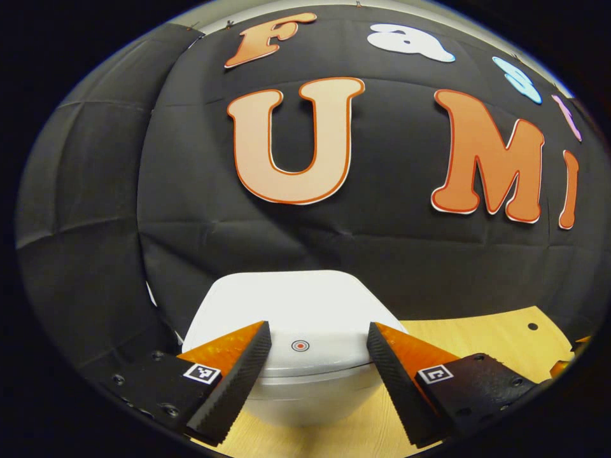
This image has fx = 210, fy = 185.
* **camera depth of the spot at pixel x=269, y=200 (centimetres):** 46.5
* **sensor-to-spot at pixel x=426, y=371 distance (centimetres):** 6.1
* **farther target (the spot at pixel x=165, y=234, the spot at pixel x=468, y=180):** spot at pixel x=165, y=234
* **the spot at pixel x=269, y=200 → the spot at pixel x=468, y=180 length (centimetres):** 44.6
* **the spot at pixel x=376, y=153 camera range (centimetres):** 36.5
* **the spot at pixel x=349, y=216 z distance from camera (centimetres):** 44.6
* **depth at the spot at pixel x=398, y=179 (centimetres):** 37.0
